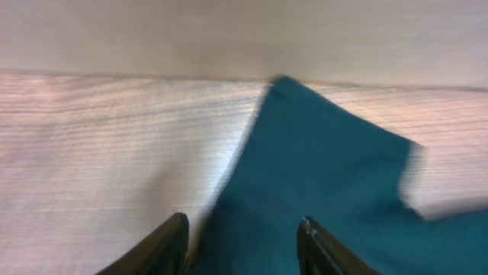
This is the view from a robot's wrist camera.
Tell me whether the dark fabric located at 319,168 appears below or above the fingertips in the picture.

Above.

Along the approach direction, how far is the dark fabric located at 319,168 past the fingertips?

13.2 cm.

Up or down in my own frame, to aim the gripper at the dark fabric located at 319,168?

Down.

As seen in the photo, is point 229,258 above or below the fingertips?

Below.

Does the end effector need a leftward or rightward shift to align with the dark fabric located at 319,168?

Right.

